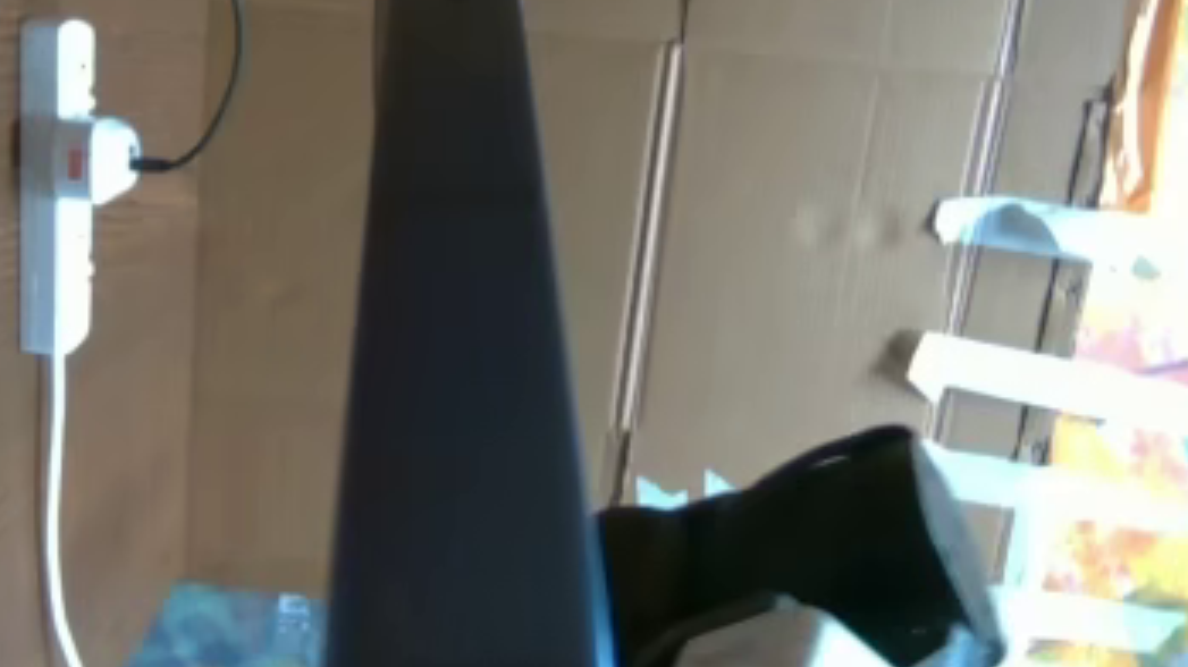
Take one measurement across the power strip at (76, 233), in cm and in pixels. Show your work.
True span ≈ 20.6 cm
Endpoints: (74, 349), (81, 22)
Span in the image = √((81 − 74)² + (349 − 22)²) = 327 px
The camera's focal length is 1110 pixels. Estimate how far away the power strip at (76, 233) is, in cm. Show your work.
Depth = focal length × true span / span in the image = 1110 × 20.6 / 327 = 69.9 cm
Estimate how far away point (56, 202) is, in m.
0.670
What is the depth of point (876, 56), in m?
1.028
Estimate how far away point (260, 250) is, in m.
1.087
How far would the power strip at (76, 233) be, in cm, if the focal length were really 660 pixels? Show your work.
Depth = focal length × true span / span in the image = 660 × 20.6 / 327 = 41.6 cm
